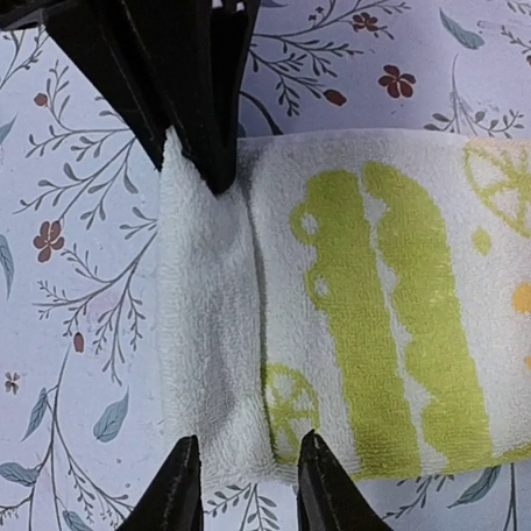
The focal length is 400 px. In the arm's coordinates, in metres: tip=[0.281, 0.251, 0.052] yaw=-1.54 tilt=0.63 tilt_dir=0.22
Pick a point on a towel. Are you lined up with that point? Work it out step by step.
Towel: pixel (390, 291)
Spot straight below the gripper: (264, 417)
Gap right in the picture ≈ 0.045 m
Gap up in the picture ≈ 0.043 m
Picture right, in the arm's axes = (cos(yaw), sin(yaw)) = (cos(-1.54), sin(-1.54)) = (0.031, -1.000)
Picture up, in the arm's axes = (-sin(yaw), cos(yaw)) = (1.000, 0.031)
Move = gap right × picture right + gap up × picture up = 0.045 × (0.031, -1.000) + 0.043 × (1.000, 0.031) = (0.044, -0.044) m
Goal = tip + move = (0.281, 0.251) + (0.044, -0.044) = (0.325, 0.207) m
Length of the move = √(0.044² + (-0.044)²) = 0.062 m
Lined up (within 0.02 m)? 0.062 ≥ 0.02, so no
